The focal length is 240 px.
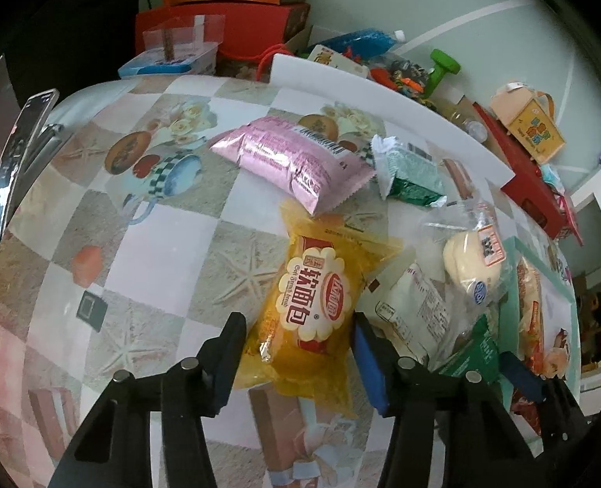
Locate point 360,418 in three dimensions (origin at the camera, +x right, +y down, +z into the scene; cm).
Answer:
(3.8, 10.7, 11.6)

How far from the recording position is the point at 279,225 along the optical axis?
15.8cm

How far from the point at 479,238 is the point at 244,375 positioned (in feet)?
0.595

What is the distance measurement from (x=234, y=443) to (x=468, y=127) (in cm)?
51.8

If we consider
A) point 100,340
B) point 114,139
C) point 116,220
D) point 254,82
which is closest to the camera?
point 100,340

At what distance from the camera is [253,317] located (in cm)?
13.0

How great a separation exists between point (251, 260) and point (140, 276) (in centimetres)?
7.2

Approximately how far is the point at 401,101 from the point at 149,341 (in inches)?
13.56

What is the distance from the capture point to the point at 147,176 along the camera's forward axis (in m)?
0.151

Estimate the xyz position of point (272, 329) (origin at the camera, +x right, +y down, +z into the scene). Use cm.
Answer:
(-1.2, 3.8, 10.1)

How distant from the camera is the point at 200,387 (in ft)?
0.208

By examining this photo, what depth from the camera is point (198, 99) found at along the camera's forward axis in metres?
0.194

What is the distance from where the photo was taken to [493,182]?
0.956 feet

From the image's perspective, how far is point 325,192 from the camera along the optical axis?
0.142 metres

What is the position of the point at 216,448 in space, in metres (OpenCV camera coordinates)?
(-0.046, 0.112, 0.090)

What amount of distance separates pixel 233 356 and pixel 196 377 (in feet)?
0.076

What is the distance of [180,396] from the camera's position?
54mm

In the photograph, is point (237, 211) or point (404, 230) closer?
point (237, 211)

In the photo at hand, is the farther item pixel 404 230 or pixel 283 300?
pixel 404 230

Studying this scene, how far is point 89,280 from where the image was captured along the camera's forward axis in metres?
0.110

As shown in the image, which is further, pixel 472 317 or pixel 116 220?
pixel 472 317

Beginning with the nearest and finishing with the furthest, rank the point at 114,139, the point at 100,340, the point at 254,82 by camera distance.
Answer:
the point at 100,340, the point at 114,139, the point at 254,82

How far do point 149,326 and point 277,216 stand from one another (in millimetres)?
108
